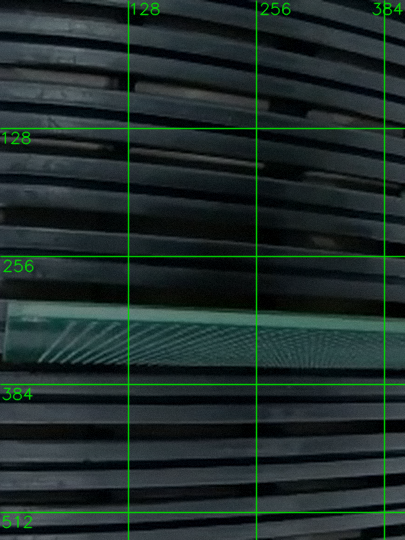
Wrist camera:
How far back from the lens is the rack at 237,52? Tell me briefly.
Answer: Roughly 15.3 centimetres from the viewpoint.
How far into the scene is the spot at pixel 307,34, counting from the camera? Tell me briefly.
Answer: Roughly 15.7 centimetres from the viewpoint.
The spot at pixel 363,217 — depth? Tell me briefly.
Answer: I'd say 16.8 centimetres.
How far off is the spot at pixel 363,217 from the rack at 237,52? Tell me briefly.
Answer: About 5.2 centimetres apart.
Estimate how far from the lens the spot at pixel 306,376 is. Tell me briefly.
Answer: About 16.2 centimetres from the camera.
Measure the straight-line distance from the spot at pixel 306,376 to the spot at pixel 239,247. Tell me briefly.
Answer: 3.6 centimetres or so.
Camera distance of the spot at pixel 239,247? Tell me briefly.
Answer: About 15.6 centimetres from the camera.
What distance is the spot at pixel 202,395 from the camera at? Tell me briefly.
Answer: I'd say 15.8 centimetres.
